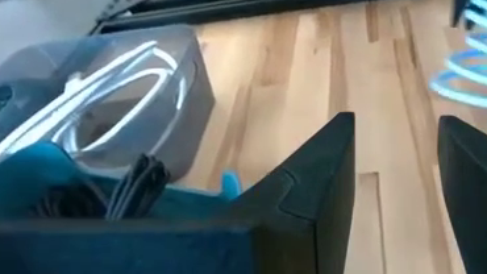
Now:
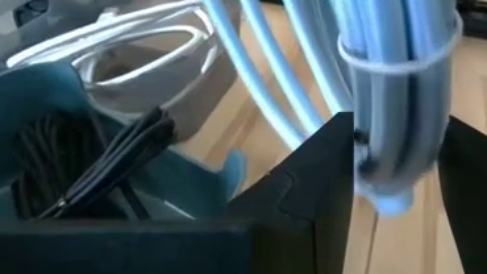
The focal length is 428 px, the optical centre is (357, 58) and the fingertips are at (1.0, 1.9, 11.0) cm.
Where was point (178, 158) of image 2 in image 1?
[178, 193]
